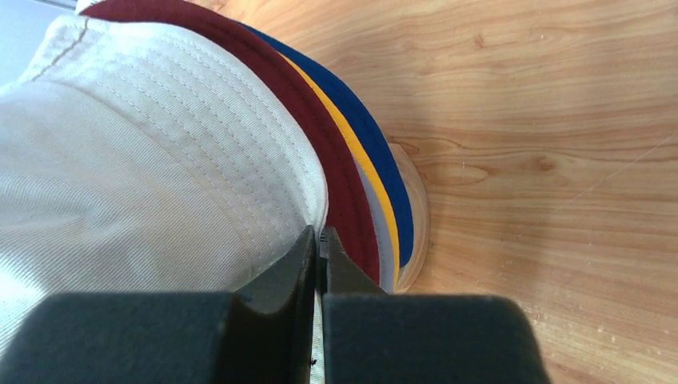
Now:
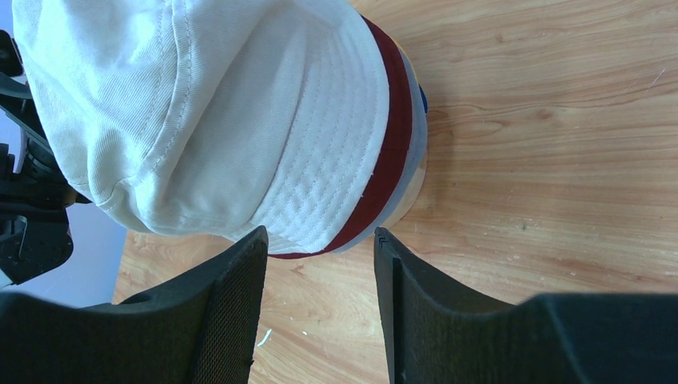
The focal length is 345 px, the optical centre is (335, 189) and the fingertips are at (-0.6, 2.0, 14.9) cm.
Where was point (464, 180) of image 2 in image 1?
[444, 241]
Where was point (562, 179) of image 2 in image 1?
[569, 262]
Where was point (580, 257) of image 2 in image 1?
[594, 372]
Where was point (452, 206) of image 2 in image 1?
[432, 272]
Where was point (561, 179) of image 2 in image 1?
[568, 262]
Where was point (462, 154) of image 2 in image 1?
[439, 206]
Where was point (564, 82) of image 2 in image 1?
[572, 117]
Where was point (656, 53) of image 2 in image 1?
out of view
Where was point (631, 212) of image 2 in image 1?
[667, 326]
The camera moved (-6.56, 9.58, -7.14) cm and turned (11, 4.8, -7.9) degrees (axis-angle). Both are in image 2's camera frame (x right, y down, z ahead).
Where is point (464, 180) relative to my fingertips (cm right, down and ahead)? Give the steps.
In image 1: (444, 241)
Lens distortion: small
Corrected for the turn = (444, 241) rotated by (-11, -4.8, 7.9) degrees = (405, 323)
Disparity in y = 323 - 180 = 143 px
Pixels from centre = 323 - 189 = 134 px
Depth = (focal length · move down - pixels from centre · move ahead) / disparity = (345 · 9.58 - 134 · (-7.14)) / 143 = (3305.1 - (-956.76)) / 143 = 4261.86 / 143 = 29.8 cm
Right of the camera = (x - centre x) · depth / focal length = (464 - 335) · 29.8 / 345 = 11.1 cm
Down from the camera = (y - centre y) · depth / focal length = (180 - 189) · 29.8 / 345 = -0.8 cm
From the fingertips = (right, down, depth) - fingertips = (11.1, -0.8, 29.8) - (-0.6, 2.0, 14.9) = (11.7, -2.8, 14.9) cm
Between the fingers? no
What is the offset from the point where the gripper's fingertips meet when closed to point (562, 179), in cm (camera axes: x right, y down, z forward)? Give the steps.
In image 1: (569, 262)
Lens distortion: small
Corrected for the turn = (569, 262) rotated by (-11, -4.8, 7.9) degrees = (527, 360)
Disparity in y = 360 - 179 = 181 px
Pixels from centre = 360 - 189 = 171 px
Depth = (focal length · move down - pixels from centre · move ahead) / disparity = (345 · 9.58 - 171 · (-7.14)) / 181 = (3305.1 - (-1220.94)) / 181 = 4526.04 / 181 = 25.0 cm
Right of the camera ≈ 16.6 cm
Down from the camera ≈ -0.8 cm
From the fingertips = (right, down, depth) - fingertips = (16.6, -0.8, 25.0) - (-0.6, 2.0, 14.9) = (17.2, -2.8, 10.1) cm
Between the fingers? no
